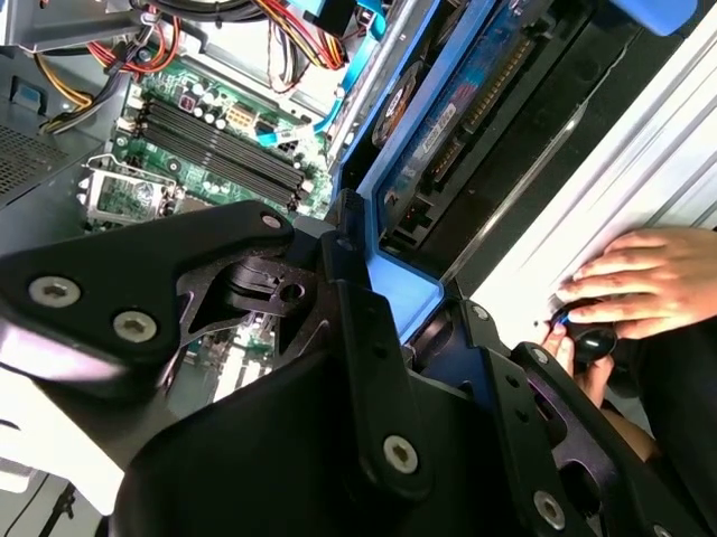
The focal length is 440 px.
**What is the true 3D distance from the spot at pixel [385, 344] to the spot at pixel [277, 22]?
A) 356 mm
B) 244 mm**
B

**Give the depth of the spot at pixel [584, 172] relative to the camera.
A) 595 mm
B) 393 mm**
B

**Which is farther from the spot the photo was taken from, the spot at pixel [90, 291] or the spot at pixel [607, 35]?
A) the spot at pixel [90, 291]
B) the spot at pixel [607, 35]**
B

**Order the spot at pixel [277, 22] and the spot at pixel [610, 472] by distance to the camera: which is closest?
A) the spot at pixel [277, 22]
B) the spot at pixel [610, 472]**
B

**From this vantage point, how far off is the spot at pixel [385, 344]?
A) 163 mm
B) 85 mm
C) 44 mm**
B

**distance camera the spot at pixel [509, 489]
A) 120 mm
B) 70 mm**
B

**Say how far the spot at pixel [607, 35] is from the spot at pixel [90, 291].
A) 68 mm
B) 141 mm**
B

